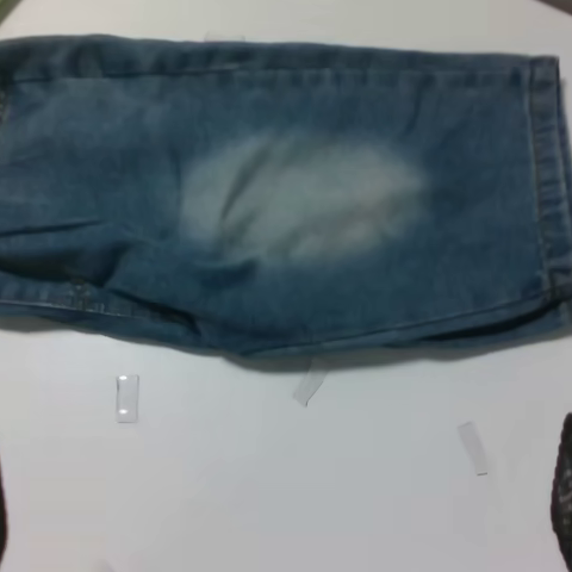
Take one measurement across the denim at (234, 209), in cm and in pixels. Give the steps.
True span ≈ 21.4 cm
Edges: (229, 351), (241, 43)
Apparent span = √((241 - 229)² + (351 - 43)²) = 308 px
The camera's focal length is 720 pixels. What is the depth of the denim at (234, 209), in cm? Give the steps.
Distance from the camera = focal length × true span / apparent span = 720 × 21.4 / 308 = 50.0 cm
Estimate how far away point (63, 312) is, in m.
0.475
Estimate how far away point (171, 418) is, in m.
0.459
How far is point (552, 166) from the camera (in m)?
0.479
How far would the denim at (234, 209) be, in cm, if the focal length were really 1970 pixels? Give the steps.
Distance from the camera = focal length × true span / apparent span = 1970 × 21.4 / 308 = 136.9 cm
